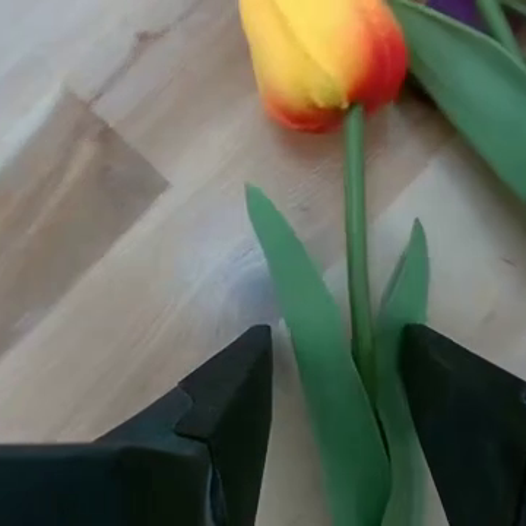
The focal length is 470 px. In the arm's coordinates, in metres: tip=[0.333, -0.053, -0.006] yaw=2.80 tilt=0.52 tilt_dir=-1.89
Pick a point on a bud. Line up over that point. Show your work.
Bud: at (320, 51)
Going straight down, the gripper lands at: (339, 350)
Error right in the picture ≈ -0.004 m
Error up in the picture ≈ 0.059 m
Picture right, in the arm's axes = (cos(yaw), sin(yaw)) = (cos(2.80), sin(2.80)) = (-0.942, 0.335)
Picture up, in the arm's axes = (-sin(yaw), cos(yaw)) = (-0.335, -0.942)
Move = error right × picture right + error up × picture up = -0.004 × (-0.942, 0.335) + 0.059 × (-0.335, -0.942) = (-0.016, -0.057) m
New position = tip + move = (0.333, -0.053) + (-0.016, -0.057) = (0.317, -0.110) m
Length of the move = √((-0.016)² + (-0.057)²) = 0.059 m
Already lined up (within 0.02 m)? 0.059 ≥ 0.02, so no
